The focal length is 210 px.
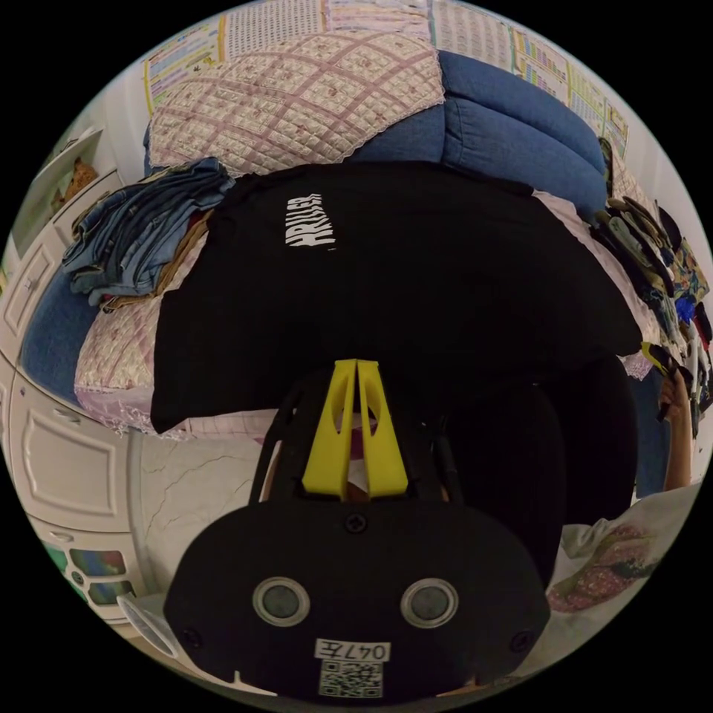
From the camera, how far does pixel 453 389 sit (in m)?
0.309

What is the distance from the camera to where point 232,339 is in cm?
33.9

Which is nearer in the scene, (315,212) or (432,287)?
(432,287)

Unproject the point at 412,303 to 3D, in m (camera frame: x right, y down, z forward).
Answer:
(0.094, -0.108, 0.359)

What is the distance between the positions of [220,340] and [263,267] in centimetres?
18.9

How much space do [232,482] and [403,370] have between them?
4.406ft

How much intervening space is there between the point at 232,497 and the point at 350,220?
152.7cm

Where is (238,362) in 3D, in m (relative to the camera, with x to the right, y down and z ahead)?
(-0.206, -0.002, 0.322)

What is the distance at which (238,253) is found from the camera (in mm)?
439

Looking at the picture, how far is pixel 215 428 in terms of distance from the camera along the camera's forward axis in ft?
0.981

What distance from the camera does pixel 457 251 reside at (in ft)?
1.387

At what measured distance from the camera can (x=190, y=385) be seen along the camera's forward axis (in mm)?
309

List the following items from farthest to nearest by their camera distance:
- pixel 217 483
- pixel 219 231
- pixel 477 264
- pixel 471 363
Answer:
pixel 217 483 > pixel 219 231 > pixel 477 264 > pixel 471 363

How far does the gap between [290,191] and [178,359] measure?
2.366ft

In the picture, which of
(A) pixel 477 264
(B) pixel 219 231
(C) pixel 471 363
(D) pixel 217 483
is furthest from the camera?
(D) pixel 217 483

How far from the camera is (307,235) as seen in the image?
0.453m

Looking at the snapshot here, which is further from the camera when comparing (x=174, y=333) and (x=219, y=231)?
(x=219, y=231)

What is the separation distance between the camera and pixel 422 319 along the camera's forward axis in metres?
0.346

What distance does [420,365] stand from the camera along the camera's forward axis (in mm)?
316

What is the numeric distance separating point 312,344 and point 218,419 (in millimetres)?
206

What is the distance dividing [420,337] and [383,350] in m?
0.067

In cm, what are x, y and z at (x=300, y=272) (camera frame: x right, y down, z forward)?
(-12.2, -18.7, 39.5)

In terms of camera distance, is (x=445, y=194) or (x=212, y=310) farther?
(x=445, y=194)
